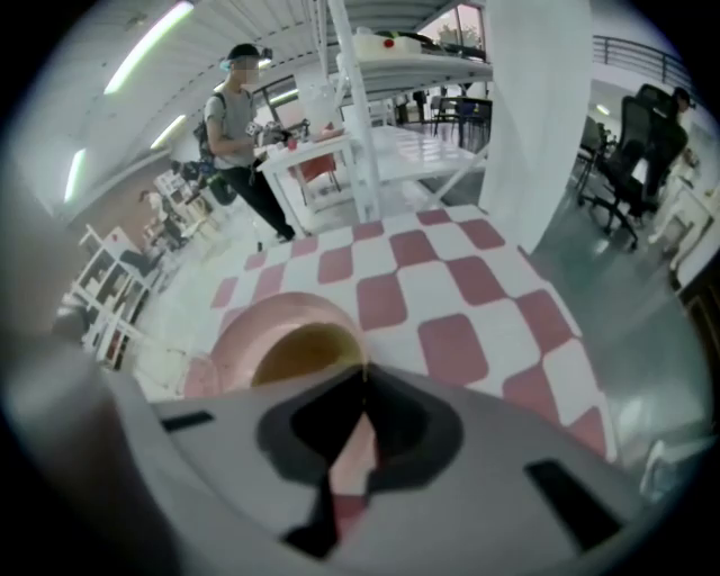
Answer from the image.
distance camera the spot at (347, 190)
Report lengths in millimetres. Roughly is fine. -> 2033 mm.
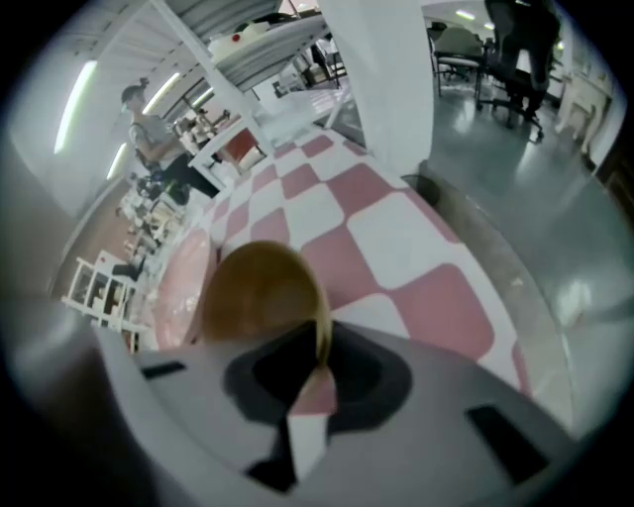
distance camera the spot at (431, 246)
Report lengths in millimetres. Roughly is fine. -> 116 mm.
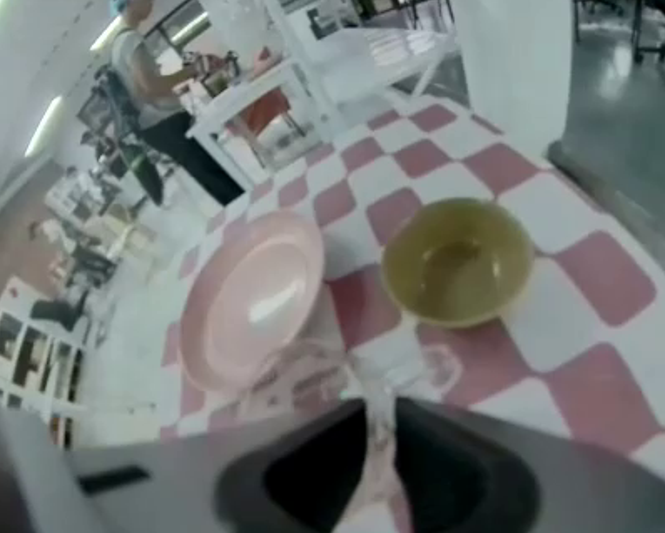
distance camera the spot at (263, 122)
Report lengths in millimetres. Roughly is fine. -> 2089 mm.
